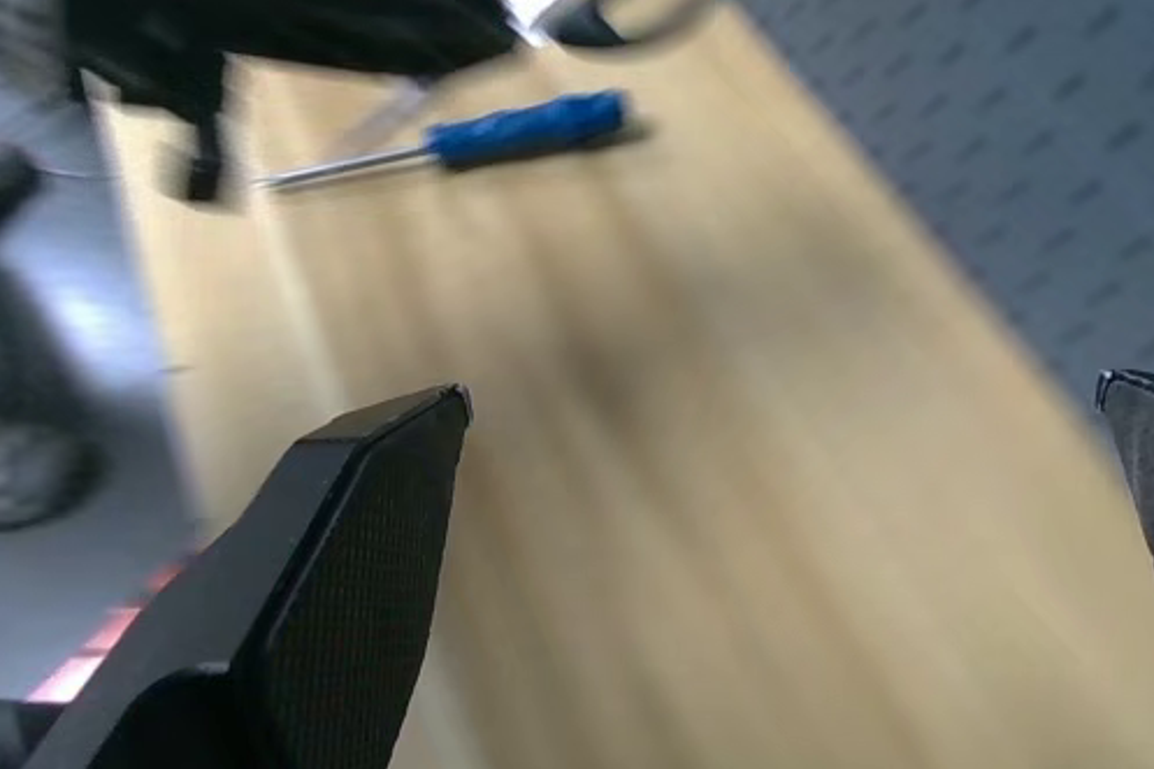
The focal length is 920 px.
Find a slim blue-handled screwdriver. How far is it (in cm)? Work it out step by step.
Location: (572, 121)
Endpoints: (281, 187), (625, 109)
Size in the image = sqrt((625 - 281)^2 + (187 - 109)^2) = 353 px
Real size: about 14.9 cm
Depth = focal length * real size / size in the image = 920 * 14.9 / 353 = 38.8 cm
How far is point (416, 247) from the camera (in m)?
0.368
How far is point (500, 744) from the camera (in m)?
0.270
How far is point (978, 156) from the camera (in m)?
0.332
